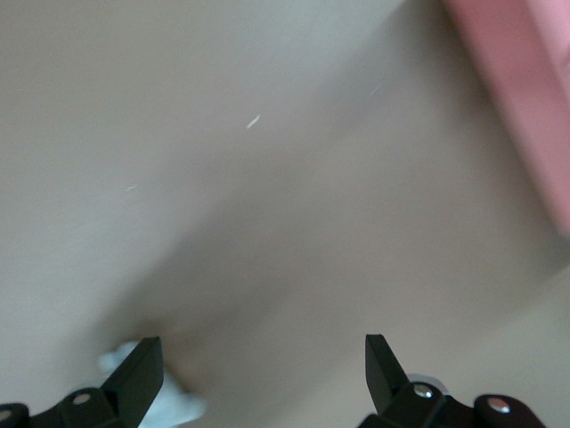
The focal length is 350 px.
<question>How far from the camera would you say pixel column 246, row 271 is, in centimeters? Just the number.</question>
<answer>36.0</answer>
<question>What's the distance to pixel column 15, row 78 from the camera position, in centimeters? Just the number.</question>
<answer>29.2</answer>
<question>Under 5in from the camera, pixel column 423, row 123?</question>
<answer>No.</answer>
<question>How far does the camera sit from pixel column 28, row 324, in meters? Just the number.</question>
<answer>0.363</answer>
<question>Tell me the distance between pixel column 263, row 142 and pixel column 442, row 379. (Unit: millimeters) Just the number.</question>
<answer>353</answer>
